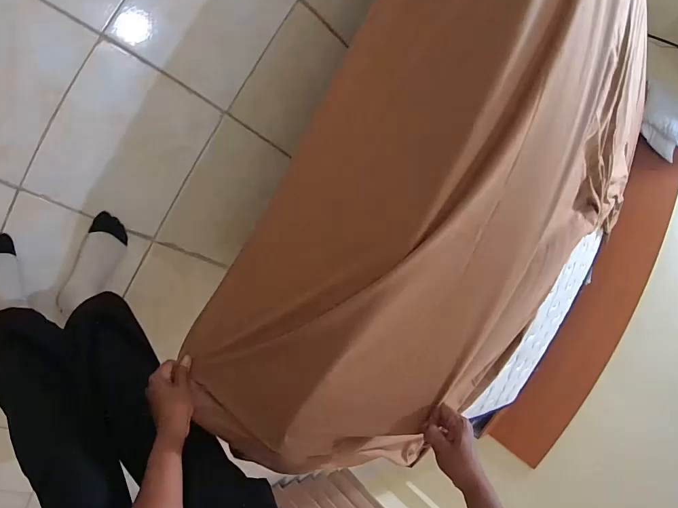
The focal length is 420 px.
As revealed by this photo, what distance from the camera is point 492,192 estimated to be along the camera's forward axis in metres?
0.464

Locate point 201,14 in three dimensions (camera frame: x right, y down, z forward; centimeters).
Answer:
(-23.4, -43.7, 64.0)

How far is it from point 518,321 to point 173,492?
0.697 m

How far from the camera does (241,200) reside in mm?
946

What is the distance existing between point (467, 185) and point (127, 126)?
0.573 m

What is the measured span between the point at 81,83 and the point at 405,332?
0.615m

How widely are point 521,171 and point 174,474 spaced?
0.536 m

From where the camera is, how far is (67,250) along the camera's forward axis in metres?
0.643

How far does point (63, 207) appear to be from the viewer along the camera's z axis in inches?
24.35

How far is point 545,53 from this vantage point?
441 mm

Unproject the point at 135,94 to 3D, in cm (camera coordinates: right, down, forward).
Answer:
(-34.6, -27.9, 62.6)

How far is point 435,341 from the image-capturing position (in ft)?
1.615

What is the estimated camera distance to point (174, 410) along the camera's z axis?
45.4 centimetres

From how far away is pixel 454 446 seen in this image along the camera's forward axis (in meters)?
0.475

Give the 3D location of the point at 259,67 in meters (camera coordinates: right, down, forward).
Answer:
(-0.148, -0.373, 0.765)

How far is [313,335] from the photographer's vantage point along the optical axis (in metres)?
0.452

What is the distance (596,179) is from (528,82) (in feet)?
2.165
